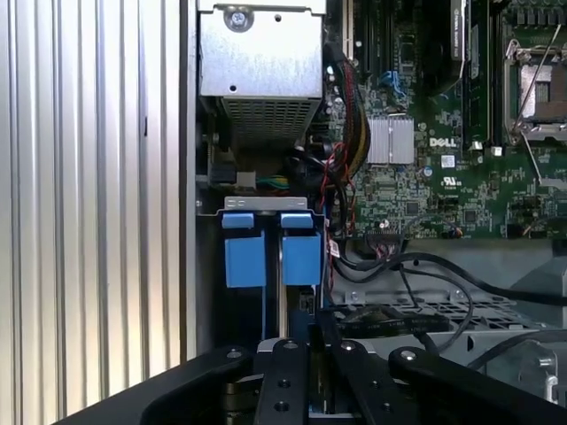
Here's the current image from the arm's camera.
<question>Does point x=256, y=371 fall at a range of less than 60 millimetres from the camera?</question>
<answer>Nope</answer>
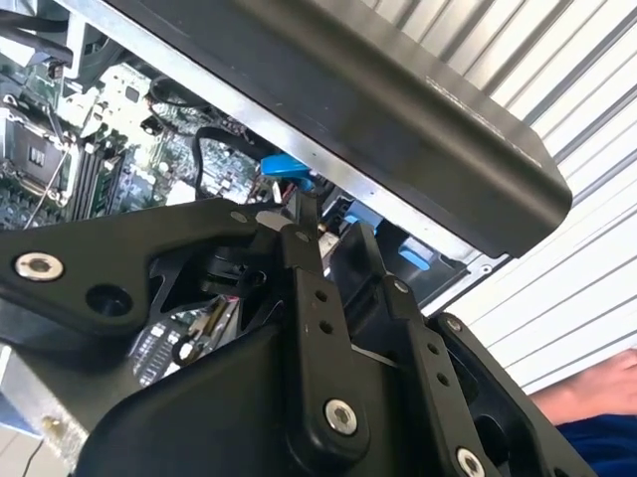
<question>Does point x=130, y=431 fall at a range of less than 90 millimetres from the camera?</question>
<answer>Yep</answer>
